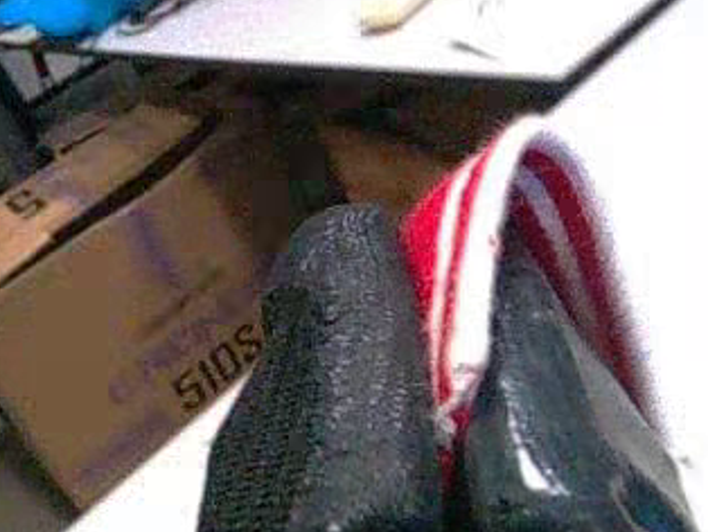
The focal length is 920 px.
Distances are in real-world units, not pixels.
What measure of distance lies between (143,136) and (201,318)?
0.976 ft

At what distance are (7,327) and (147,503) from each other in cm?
75.1

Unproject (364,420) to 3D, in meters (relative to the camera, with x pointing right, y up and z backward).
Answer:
(0.001, -0.010, -0.062)

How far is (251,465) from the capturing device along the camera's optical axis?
64 millimetres

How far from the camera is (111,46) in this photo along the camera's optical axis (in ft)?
3.827

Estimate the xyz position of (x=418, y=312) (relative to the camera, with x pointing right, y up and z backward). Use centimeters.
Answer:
(0.5, -0.4, -7.3)

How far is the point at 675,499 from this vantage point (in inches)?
2.54

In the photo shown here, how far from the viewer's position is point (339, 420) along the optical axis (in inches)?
2.47

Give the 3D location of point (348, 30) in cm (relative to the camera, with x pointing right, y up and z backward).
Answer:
(-0.5, 22.6, -87.4)

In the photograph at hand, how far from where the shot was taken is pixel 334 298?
0.072 meters

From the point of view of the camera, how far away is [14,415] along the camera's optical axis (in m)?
1.170

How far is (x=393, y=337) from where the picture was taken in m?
0.069

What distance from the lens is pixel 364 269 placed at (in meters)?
0.075

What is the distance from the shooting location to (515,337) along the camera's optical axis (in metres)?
0.069
